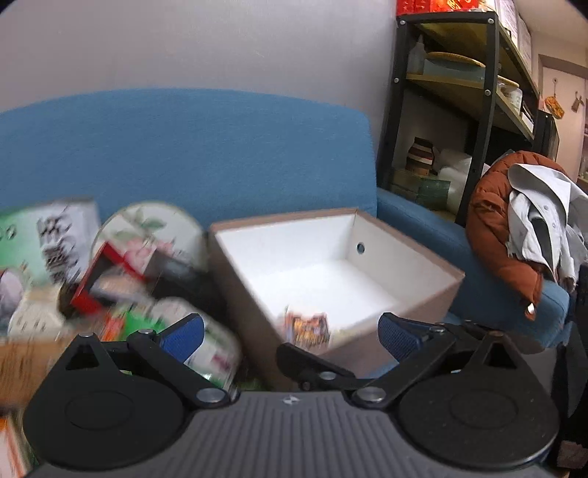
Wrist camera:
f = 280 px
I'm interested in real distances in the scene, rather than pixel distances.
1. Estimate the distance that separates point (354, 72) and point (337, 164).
about 26.0cm
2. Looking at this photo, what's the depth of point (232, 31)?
about 38.8cm
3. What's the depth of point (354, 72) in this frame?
about 53.6cm
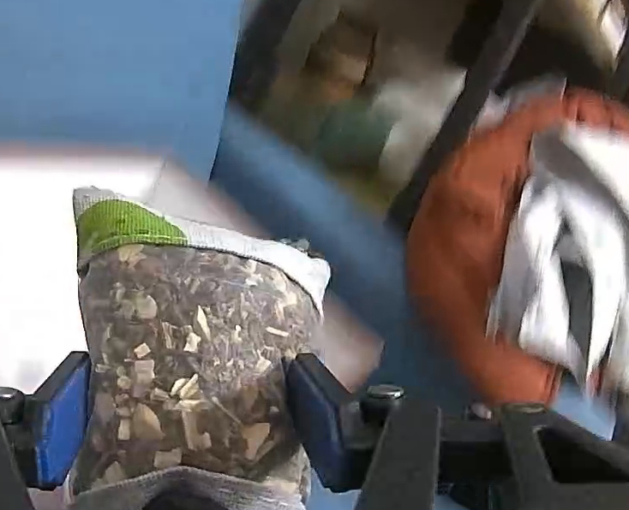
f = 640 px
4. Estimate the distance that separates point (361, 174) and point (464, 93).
about 26.2cm
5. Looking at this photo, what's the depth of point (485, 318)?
about 47.4cm
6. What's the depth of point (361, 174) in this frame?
about 83.2cm
